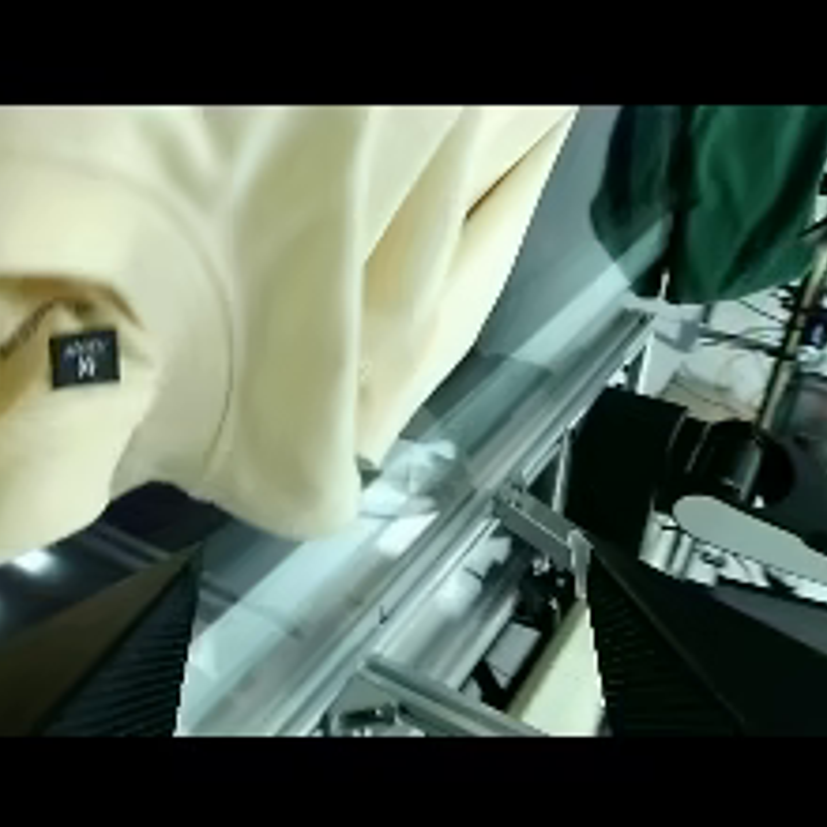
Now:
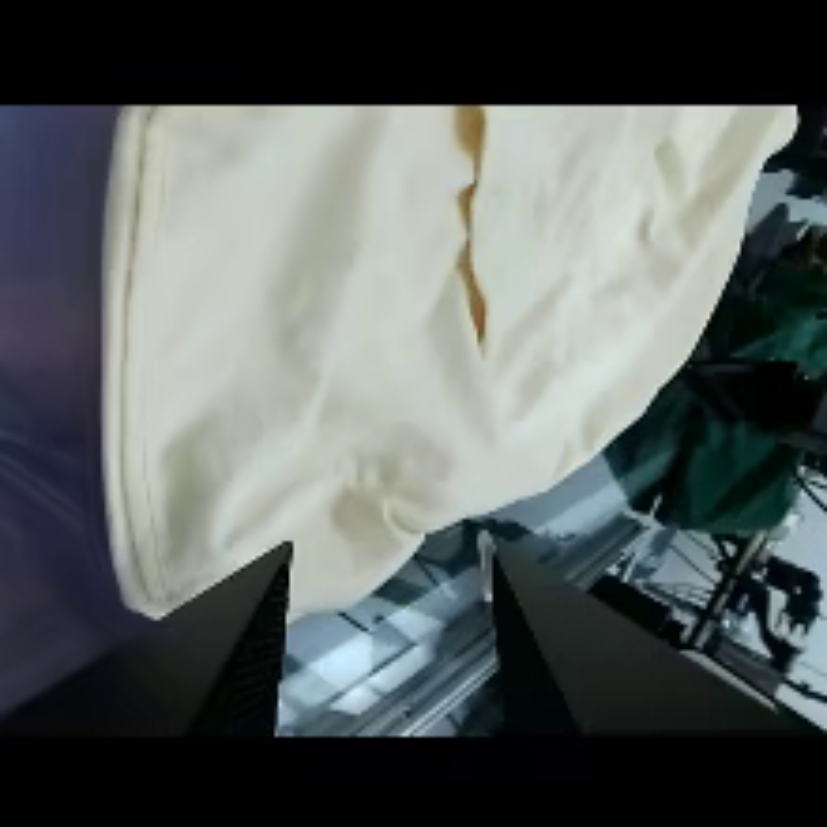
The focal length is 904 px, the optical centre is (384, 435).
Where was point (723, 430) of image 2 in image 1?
[717, 186]
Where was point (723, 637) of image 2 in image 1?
[805, 373]
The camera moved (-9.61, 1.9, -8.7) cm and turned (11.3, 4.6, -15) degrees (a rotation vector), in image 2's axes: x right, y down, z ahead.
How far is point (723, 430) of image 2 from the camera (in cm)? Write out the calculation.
In image 1: (717, 186)
Lens distortion: small
With the camera's turn undone = (717, 186) rotated by (-11.3, -4.6, 15) degrees = (658, 452)
Parallax in x = 658 - 723 = -65 px
Pixels from centre = 658 - 384 = 274 px
Depth = (focal length × move right - pixels from centre × move ahead) / parallax = (904 × (-9.61) - 274 × (-8.7)) / (-65) = (-8687.44 - (-2383.8)) / (-65) = -6303.64 / (-65) = 97.0 cm
